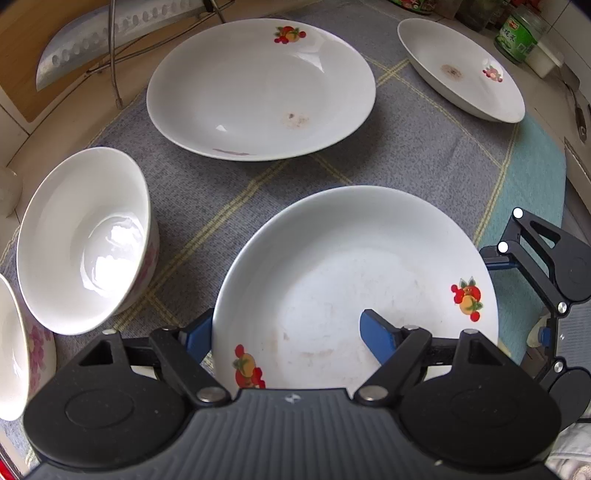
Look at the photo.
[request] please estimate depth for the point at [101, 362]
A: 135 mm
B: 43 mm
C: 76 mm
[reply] C: 76 mm
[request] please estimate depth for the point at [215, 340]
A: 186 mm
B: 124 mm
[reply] B: 124 mm
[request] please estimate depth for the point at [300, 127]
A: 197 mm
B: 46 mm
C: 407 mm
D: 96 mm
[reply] A: 197 mm
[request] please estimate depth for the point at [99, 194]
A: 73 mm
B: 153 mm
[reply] B: 153 mm
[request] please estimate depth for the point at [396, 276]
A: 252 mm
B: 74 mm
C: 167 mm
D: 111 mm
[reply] C: 167 mm
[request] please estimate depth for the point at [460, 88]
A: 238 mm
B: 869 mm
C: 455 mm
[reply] A: 238 mm
